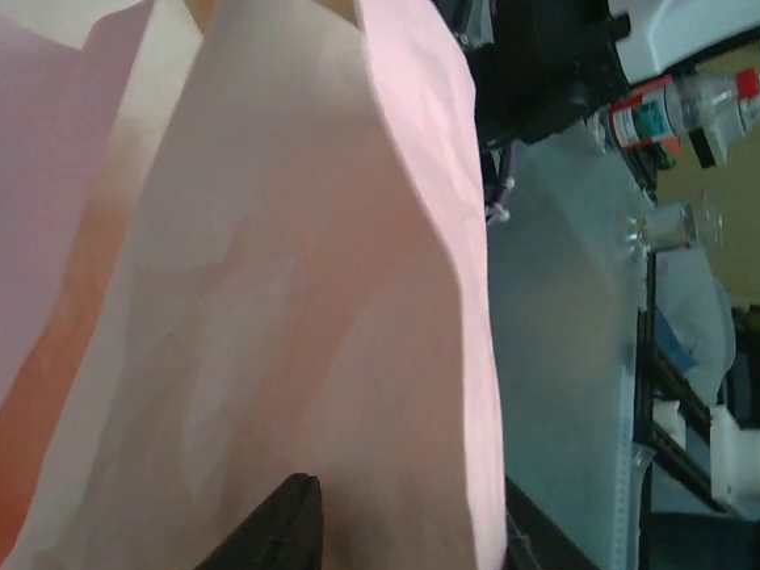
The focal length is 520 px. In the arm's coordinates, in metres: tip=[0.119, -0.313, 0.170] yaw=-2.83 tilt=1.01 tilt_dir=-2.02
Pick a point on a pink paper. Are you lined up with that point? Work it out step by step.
Pink paper: pixel (46, 95)
Going straight down, the gripper lands at: (99, 469)
Offset right in the picture ≈ -0.039 m
Offset up in the picture ≈ 0.147 m
Picture right, in the arm's axes = (cos(yaw), sin(yaw)) = (cos(-2.83), sin(-2.83)) = (-0.952, -0.307)
Picture up, in the arm's axes = (-sin(yaw), cos(yaw)) = (0.307, -0.952)
Move = offset right × picture right + offset up × picture up = -0.039 × (-0.952, -0.307) + 0.147 × (0.307, -0.952) = (0.082, -0.128) m
Target = tip + move = (0.119, -0.313) + (0.082, -0.128) = (0.201, -0.441) m
Length of the move = √(0.082² + (-0.128)²) = 0.152 m
Lined up (within 0.02 m)? 0.152 ≥ 0.02, so no
